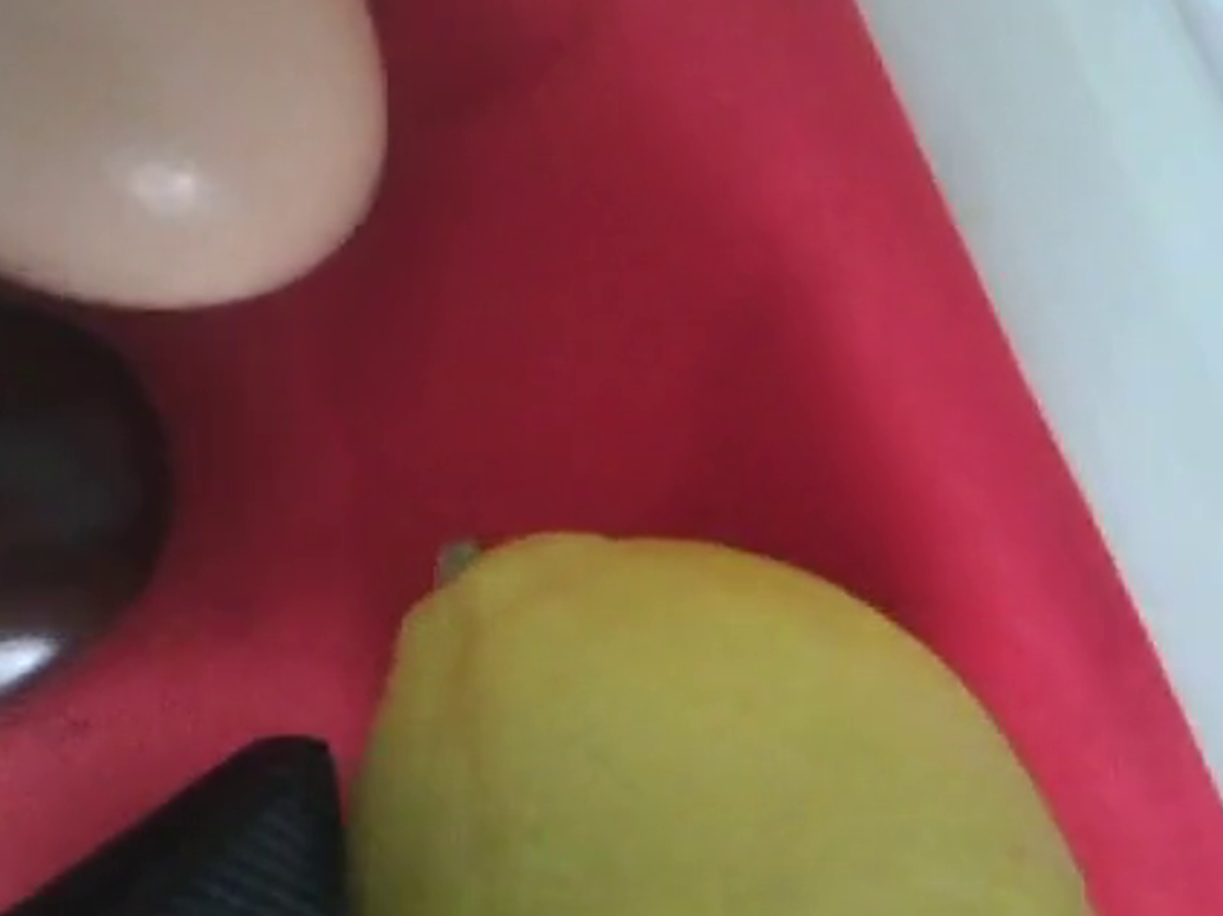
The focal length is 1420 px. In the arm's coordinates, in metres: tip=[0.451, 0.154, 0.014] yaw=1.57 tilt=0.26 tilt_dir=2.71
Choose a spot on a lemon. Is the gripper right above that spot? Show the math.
Lemon: pixel (718, 879)
Going straight down, the gripper lands at: (816, 845)
Offset right in the picture ~ -0.010 m
Offset up in the picture ~ 0.006 m (as if seen from straight overhead; perspective puts the point's pixel below the landing spot)
Picture right, in the arm's axes = (cos(yaw), sin(yaw)) = (cos(1.57), sin(1.57)) = (0.001, 1.000)
Picture up, in the arm's axes = (-sin(yaw), cos(yaw)) = (-1.000, 0.001)
Move = offset right * picture right + offset up * picture up = -0.010 * (0.001, 1.000) + 0.006 * (-1.000, 0.001) = (-0.006, -0.010) m
Target = tip + move = (0.451, 0.154) + (-0.006, -0.010) = (0.445, 0.144) m
Length of the move = sqrt((-0.006)**2 + (-0.010)**2) = 0.012 m
Lined up (within 0.02 m)? 0.012 < 0.02, so yes
